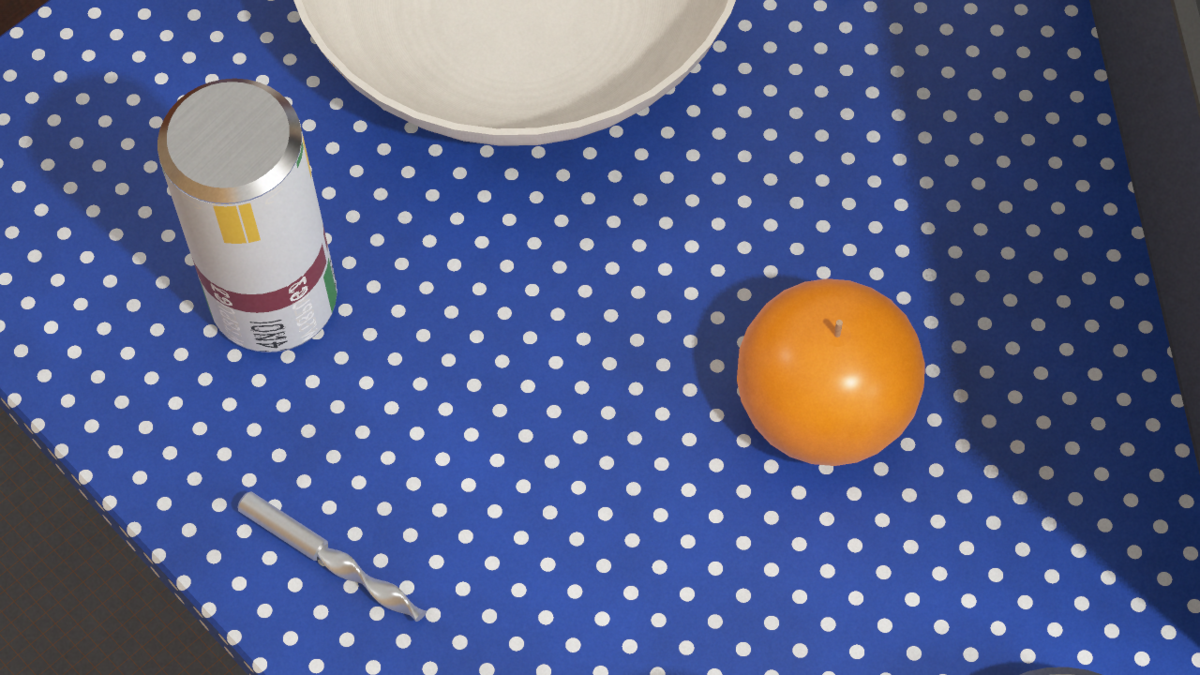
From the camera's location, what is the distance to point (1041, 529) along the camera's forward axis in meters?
0.982

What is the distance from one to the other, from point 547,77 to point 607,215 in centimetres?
7.1

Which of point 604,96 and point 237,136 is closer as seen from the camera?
point 237,136

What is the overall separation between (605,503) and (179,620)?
86.7 centimetres

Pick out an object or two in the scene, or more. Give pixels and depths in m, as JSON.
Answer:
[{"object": "can", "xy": [249, 213], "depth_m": 0.910}]

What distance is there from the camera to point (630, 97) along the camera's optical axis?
1045 millimetres

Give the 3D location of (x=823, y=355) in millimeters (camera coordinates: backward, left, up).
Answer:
(-942, -85, -7)

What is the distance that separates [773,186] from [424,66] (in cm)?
16.0

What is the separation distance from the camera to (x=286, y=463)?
0.997m

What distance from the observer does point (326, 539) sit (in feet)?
3.224

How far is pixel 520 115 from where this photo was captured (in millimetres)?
1055

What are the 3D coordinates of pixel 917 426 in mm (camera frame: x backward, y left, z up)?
(-1002, -128, -36)

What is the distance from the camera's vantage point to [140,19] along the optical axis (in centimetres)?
109.0

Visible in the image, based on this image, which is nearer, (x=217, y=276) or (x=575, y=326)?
(x=217, y=276)

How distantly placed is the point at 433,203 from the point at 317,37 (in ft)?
0.284

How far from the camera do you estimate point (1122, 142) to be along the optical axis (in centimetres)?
105.6

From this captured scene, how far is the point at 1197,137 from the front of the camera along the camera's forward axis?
82.0 cm

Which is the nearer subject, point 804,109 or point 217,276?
point 217,276
